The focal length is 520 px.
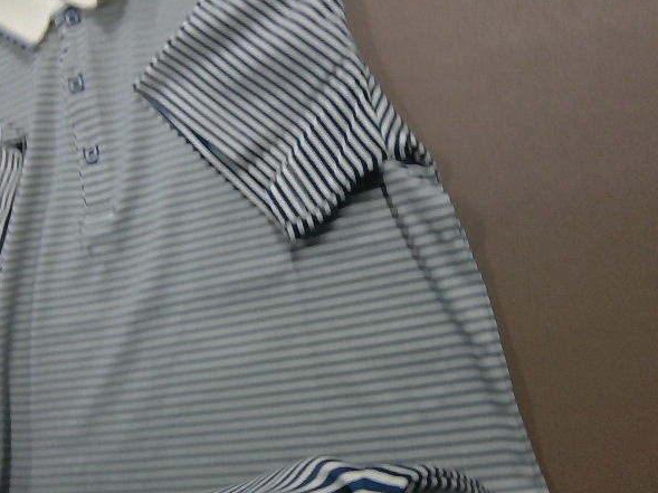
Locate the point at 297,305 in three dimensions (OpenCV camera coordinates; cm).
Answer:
(-1.9, 3.6, 31.1)

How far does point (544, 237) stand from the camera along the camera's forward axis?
28.2 centimetres

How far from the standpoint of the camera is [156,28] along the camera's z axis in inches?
13.83

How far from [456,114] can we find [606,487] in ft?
0.699

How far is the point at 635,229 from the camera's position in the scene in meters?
0.271

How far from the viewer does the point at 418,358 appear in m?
0.295

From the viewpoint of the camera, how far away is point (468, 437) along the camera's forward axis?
0.937ft

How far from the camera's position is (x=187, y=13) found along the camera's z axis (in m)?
0.345

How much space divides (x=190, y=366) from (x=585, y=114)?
272 millimetres

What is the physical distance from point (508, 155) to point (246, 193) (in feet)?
0.511

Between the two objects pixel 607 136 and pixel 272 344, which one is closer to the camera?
pixel 607 136

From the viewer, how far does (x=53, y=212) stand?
36.4cm

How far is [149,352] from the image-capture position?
331mm

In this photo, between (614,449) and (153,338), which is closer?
(614,449)

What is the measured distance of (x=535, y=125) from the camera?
0.939 feet

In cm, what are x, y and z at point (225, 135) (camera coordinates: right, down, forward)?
(-6.6, -7.0, 32.7)

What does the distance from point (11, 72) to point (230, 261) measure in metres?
0.234

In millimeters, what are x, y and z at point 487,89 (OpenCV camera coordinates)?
(90, -89, 294)

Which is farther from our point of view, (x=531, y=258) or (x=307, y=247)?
(x=307, y=247)

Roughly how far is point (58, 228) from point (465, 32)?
0.977 ft

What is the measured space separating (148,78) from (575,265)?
0.292 metres
